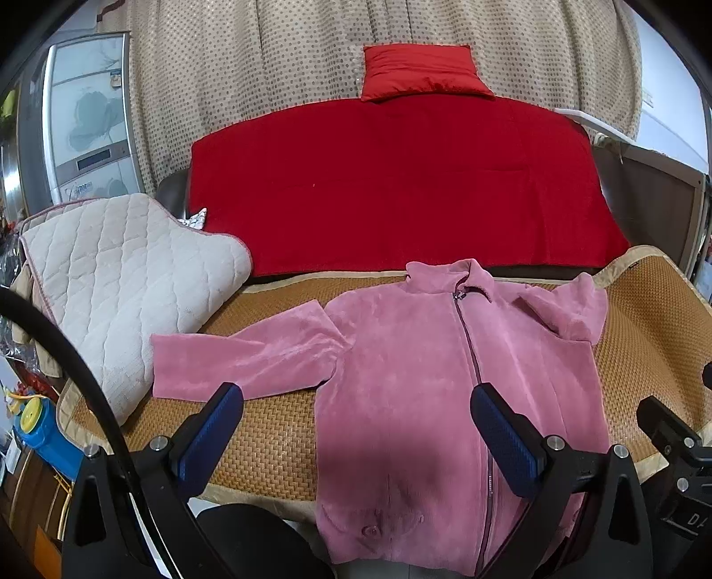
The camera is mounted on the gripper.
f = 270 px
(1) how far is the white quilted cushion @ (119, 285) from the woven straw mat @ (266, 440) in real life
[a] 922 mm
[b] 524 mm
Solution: b
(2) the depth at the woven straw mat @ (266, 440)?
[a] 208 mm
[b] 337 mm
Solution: b
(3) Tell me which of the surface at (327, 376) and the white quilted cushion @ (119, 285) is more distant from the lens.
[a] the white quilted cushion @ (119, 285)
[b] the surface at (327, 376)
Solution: a
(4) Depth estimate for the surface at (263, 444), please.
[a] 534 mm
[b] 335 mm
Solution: b
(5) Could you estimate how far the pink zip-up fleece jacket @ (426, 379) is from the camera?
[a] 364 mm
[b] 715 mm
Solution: a
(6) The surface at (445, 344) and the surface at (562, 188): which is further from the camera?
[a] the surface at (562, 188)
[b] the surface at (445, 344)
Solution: a
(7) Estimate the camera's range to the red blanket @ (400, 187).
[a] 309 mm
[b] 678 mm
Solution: b
